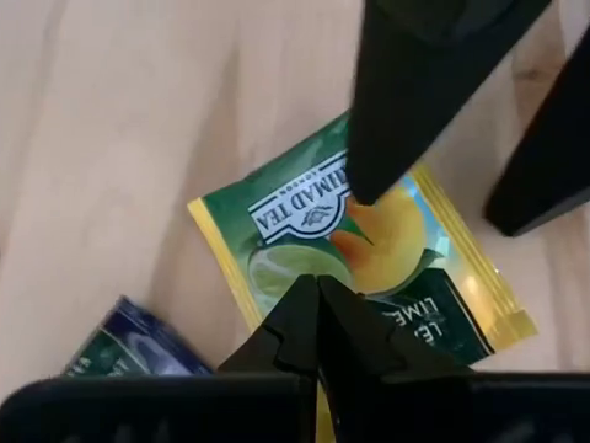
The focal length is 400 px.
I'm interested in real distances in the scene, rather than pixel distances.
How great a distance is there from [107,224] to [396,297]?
8.2 cm

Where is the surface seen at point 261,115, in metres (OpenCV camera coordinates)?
(-0.010, -0.031, 0.116)

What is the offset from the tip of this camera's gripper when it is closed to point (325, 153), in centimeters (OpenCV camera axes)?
(0.1, -3.8, 0.2)

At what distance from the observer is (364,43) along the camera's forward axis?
78mm

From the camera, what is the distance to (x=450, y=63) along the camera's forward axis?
0.066 metres

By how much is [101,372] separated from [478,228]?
10.3 cm

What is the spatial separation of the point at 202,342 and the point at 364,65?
0.076 m

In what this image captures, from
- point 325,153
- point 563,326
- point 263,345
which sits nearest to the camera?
point 263,345

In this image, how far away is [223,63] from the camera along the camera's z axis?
12.2 cm

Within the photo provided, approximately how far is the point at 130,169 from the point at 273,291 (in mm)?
56

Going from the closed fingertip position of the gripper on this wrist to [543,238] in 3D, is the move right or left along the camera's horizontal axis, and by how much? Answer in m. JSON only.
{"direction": "right", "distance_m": 0.052}

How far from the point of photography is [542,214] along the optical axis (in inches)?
3.64

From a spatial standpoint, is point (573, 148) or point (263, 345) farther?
point (573, 148)

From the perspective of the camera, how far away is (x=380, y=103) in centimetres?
7.9

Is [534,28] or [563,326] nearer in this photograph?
[563,326]

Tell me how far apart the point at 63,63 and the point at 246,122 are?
68 mm

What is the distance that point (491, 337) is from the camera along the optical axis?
0.298ft

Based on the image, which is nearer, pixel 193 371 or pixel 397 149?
pixel 397 149

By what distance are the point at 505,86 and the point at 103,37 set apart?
12.5cm

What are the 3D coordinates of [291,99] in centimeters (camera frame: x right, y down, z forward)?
(-0.1, -3.6, 11.7)

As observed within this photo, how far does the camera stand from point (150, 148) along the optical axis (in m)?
0.117

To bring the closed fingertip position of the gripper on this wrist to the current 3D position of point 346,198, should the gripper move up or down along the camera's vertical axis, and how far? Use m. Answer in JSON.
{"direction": "up", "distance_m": 0.025}

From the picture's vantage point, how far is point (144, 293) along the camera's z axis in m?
0.107

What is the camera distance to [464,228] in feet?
0.323

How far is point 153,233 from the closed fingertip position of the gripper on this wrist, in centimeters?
5.0

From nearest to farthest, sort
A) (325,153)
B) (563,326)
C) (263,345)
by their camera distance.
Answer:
(263,345) < (563,326) < (325,153)

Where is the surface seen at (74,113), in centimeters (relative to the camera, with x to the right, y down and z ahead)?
(-7.0, -3.4, 12.3)
